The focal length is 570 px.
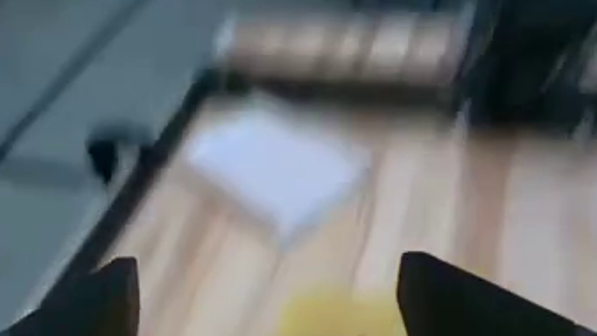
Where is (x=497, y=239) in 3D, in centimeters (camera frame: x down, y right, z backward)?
(6.3, 17.0, -52.7)

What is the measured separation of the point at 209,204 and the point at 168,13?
241.0 cm

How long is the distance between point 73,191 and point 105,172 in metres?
1.355

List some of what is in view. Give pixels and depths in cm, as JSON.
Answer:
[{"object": "tray", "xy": [309, 324], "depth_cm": 48.1}]

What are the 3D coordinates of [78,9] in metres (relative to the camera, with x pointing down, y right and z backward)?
(-0.863, -1.199, -2.991)

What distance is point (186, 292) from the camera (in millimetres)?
517

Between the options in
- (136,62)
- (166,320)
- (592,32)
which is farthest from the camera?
(136,62)

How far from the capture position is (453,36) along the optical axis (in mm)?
757

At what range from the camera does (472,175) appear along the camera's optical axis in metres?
0.586

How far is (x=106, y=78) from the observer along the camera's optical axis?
2.431 meters

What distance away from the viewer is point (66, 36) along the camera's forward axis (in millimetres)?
2787

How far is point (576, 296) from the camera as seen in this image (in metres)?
0.479

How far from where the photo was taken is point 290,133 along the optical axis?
0.647 metres

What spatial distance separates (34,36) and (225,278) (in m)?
2.773

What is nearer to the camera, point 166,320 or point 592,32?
point 166,320

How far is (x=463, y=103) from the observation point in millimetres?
641

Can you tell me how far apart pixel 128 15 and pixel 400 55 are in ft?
7.929

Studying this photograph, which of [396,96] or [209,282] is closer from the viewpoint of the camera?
[209,282]
